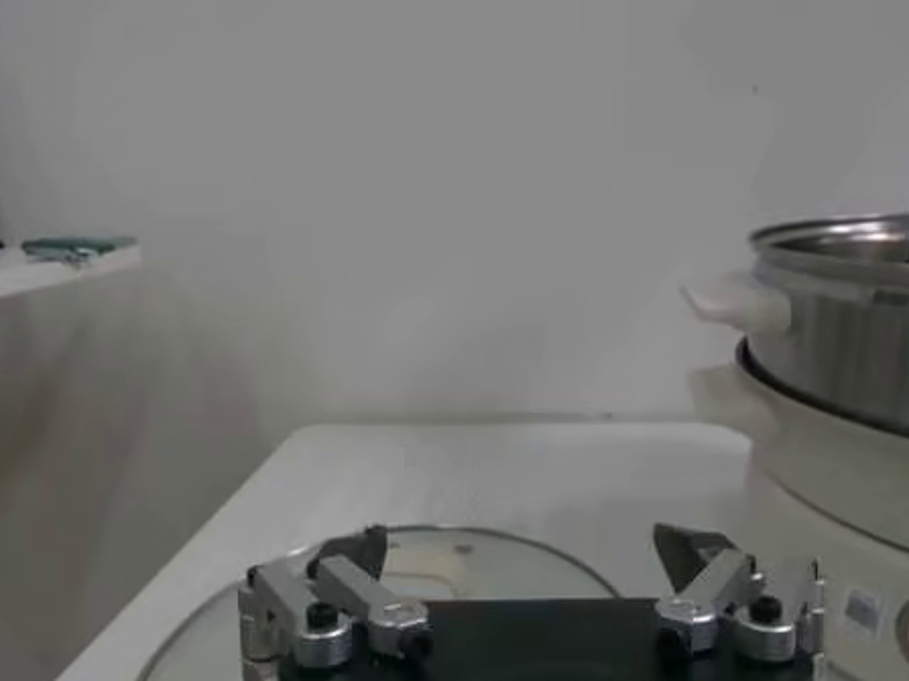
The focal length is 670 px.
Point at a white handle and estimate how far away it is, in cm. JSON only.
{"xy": [747, 305], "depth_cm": 34.4}
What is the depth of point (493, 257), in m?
0.68
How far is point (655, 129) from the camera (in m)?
0.62
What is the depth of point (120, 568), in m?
0.84
